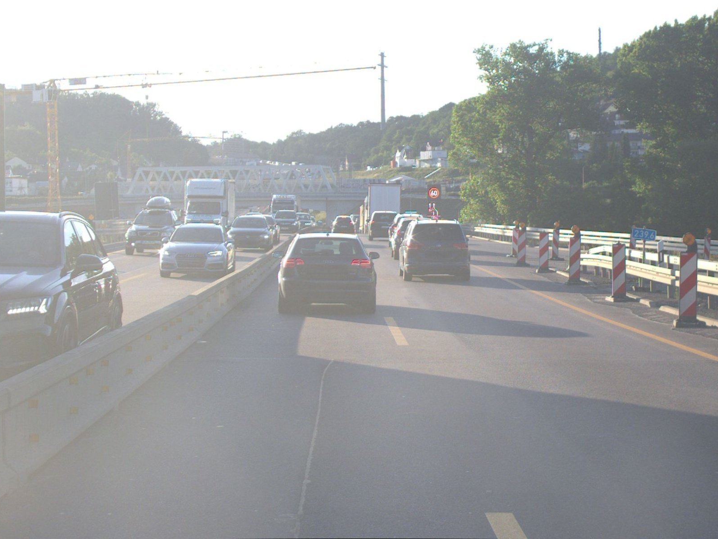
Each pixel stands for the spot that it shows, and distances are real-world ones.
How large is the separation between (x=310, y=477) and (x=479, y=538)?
219cm

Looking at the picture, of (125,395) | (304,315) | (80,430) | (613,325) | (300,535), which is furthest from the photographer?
(304,315)

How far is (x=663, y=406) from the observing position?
1368cm

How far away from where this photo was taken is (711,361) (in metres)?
18.2

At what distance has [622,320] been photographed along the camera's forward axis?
25.9 m

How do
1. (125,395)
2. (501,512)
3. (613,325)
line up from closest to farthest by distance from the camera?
(501,512) → (125,395) → (613,325)

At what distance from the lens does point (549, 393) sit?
582 inches

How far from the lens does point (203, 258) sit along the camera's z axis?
41751 millimetres

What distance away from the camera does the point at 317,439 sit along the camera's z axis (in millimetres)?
11440

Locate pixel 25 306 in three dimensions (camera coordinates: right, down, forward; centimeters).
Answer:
(-298, 33, 1375)

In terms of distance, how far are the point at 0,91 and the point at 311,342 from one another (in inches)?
340

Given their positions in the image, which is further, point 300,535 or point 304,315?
point 304,315

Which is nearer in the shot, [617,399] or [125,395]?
[125,395]

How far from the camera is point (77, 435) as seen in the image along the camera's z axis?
10731mm

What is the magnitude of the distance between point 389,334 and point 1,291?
9.08 meters

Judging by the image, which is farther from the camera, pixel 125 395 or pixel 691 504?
pixel 125 395

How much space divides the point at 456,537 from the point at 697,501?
177cm

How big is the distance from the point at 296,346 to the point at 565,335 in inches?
172

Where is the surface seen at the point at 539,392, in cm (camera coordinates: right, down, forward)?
(173, 118, 1478)

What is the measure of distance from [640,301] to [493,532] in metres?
24.1

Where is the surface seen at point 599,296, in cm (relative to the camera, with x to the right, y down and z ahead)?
(529, 58, 3384)

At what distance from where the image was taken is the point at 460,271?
3986 centimetres

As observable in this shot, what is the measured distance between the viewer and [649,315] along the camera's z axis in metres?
27.4
